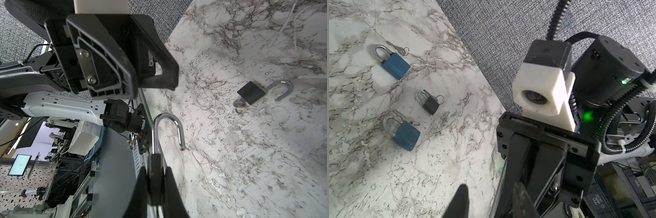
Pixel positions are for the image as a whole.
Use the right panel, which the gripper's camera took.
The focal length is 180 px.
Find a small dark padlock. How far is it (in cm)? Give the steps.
Pixel: (430, 104)
Edges: (419, 92), (437, 109)
Span in pixels = sqrt((437 - 419)**2 + (109 - 92)**2) = 25 px
Physical span ~ 5.1 cm
Depth = focal length * physical span / span in pixels = 180 * 5.1 / 25 = 36.7 cm
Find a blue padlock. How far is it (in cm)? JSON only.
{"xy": [395, 66], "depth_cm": 34.4}
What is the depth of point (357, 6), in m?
0.359
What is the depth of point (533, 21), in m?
0.665
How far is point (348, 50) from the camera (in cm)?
30.1
